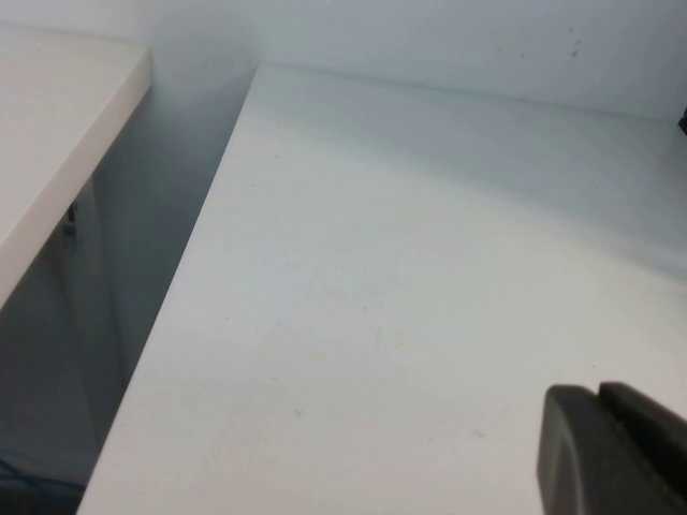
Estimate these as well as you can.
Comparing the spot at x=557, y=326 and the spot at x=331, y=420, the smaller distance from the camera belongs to the spot at x=331, y=420.
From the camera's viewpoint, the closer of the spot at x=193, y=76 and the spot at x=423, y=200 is the spot at x=423, y=200.
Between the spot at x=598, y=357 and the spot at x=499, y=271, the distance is 0.077 metres.
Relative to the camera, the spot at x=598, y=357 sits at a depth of 0.347 metres.
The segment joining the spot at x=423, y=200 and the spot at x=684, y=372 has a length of 0.189 metres.
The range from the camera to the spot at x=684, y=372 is 0.347 metres.
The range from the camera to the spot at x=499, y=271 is 0.395 metres.
